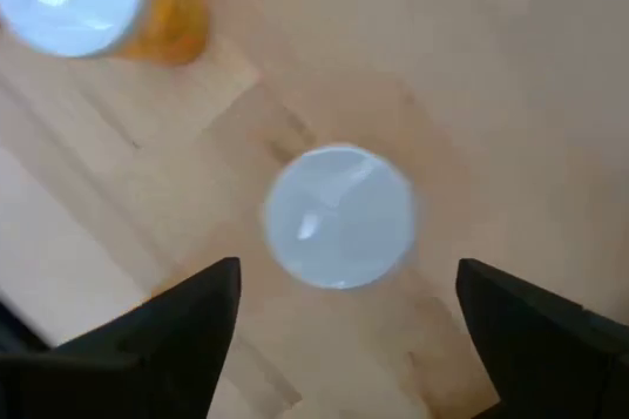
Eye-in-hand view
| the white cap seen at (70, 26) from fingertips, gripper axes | Left 0.08 metres; up 0.07 metres; forward 0.02 metres |
